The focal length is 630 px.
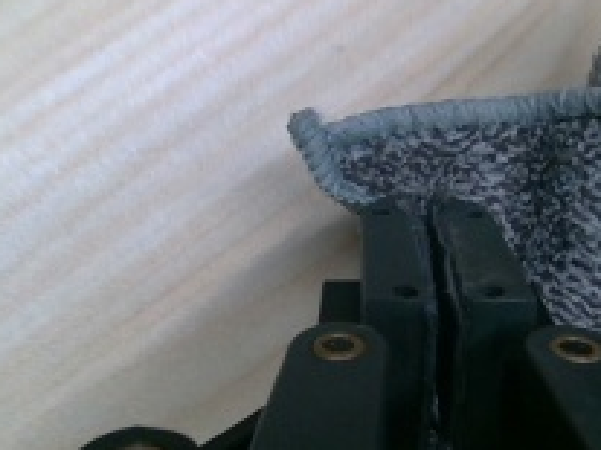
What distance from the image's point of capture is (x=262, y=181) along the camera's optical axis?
12.8 centimetres

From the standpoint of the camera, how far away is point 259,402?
0.116 m

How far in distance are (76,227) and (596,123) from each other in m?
0.093

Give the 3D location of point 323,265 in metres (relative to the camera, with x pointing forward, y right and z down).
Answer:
(0.124, 0.005, 0.008)

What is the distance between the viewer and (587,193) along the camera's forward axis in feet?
0.332

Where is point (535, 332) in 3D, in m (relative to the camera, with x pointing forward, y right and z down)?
(0.073, 0.028, 0.013)

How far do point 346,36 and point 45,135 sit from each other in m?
0.066

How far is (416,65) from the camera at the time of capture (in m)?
0.141

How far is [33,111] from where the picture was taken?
0.127 meters

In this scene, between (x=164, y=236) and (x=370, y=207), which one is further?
(x=164, y=236)

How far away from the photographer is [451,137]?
0.331ft

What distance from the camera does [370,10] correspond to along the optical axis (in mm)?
144

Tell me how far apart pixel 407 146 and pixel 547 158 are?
0.023 meters

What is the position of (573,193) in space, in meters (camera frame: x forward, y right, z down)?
(0.103, 0.046, -0.005)

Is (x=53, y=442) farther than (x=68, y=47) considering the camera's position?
No

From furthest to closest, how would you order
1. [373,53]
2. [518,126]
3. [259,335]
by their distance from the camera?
[373,53] > [259,335] > [518,126]

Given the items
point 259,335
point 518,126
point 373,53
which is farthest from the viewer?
point 373,53

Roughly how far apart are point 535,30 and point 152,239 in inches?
4.02

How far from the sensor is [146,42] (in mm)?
134

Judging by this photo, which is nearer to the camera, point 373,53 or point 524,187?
point 524,187

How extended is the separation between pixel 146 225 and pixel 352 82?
5.3 centimetres

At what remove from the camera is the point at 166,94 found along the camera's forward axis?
0.131m
